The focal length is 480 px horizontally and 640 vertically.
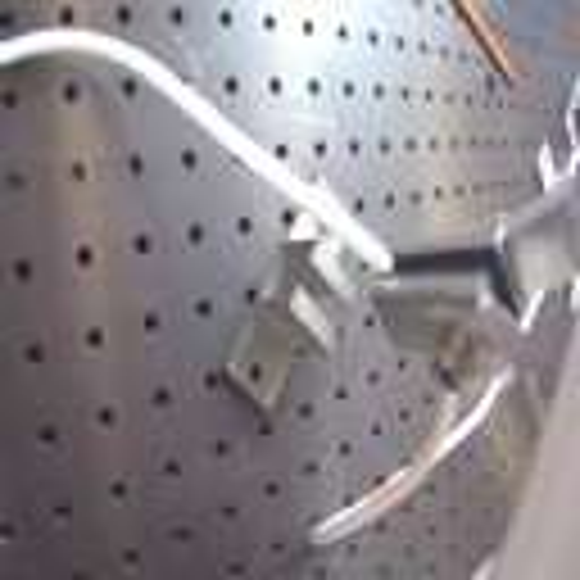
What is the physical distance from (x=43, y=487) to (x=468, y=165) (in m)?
0.308

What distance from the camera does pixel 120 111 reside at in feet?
0.596

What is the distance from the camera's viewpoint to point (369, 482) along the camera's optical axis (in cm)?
27.3

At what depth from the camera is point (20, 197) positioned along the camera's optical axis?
159mm

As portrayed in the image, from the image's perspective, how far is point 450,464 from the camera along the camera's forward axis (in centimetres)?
32.4

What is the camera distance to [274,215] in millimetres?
229

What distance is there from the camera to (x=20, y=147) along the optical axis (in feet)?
0.518

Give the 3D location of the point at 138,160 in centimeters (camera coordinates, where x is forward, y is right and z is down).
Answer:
(18.9, -6.5, -4.2)

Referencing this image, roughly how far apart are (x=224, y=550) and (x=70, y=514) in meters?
0.076

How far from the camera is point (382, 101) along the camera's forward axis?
0.273m

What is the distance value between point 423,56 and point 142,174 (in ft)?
0.662

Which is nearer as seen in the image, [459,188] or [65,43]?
[65,43]

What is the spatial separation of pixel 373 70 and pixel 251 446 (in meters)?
0.175

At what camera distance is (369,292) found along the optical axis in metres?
0.268

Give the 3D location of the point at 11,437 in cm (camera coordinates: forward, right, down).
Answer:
(15.8, -10.8, 4.1)

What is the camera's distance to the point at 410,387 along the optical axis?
29.2cm

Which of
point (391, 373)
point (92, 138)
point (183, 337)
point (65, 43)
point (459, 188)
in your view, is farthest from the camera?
point (459, 188)

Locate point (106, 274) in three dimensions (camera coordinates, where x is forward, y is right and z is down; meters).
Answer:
(0.181, -0.075, -0.006)

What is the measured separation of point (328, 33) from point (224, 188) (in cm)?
9.4

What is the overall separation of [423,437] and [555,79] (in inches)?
13.19

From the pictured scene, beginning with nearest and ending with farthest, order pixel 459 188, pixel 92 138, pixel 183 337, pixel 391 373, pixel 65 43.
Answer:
pixel 65 43 < pixel 92 138 < pixel 183 337 < pixel 391 373 < pixel 459 188

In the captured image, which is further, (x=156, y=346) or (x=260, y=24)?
(x=260, y=24)
